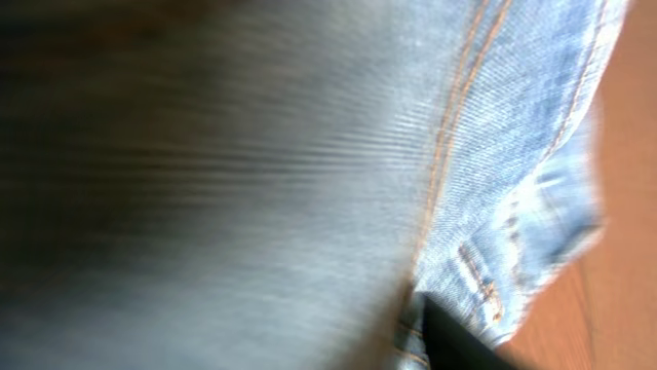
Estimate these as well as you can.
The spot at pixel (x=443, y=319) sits 2.9 in from the camera.
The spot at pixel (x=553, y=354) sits 15.3 in from the camera.
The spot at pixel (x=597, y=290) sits 15.4 in from the camera.
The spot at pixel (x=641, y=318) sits 14.8 in from the camera.
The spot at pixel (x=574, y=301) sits 15.6 in from the camera.
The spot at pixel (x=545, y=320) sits 13.9 in from the camera.
